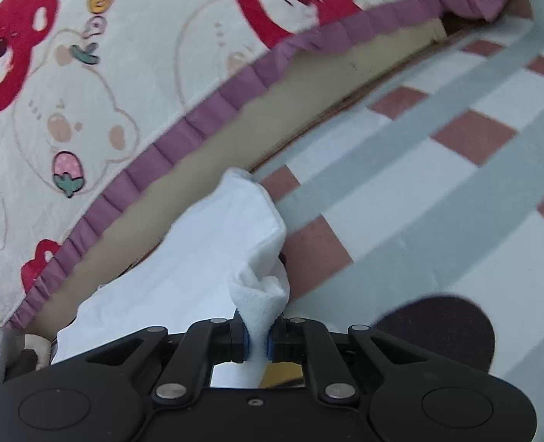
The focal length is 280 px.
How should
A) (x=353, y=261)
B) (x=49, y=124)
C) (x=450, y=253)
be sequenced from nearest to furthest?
1. (x=450, y=253)
2. (x=353, y=261)
3. (x=49, y=124)

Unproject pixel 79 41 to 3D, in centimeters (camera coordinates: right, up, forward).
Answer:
(-24.6, 24.8, 25.6)

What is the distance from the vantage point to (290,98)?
1.223 ft

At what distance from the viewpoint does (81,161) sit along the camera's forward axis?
34.3cm

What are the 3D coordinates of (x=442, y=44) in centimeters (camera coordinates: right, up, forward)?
(28.7, 30.2, 34.7)

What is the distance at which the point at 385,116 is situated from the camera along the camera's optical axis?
0.30 metres

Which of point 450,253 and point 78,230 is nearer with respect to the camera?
point 450,253

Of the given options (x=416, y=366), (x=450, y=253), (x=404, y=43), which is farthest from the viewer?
(x=404, y=43)

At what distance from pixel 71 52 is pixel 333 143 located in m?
0.37

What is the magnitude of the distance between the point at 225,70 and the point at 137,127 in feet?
0.46

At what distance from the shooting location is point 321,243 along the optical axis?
0.24 m

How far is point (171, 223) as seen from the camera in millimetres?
431

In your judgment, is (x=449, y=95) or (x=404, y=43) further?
(x=404, y=43)

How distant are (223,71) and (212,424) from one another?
0.37m

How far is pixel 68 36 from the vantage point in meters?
0.25

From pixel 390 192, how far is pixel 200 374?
0.21m

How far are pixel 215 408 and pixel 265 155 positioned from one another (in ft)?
1.24

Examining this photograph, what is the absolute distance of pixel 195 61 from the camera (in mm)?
318

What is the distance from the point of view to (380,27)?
1.067 feet

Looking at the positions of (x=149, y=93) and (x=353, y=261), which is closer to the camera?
(x=353, y=261)

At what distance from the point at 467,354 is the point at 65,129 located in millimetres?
489

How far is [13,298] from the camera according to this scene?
0.41m

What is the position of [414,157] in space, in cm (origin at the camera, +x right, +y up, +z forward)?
(13.1, 6.0, 23.5)
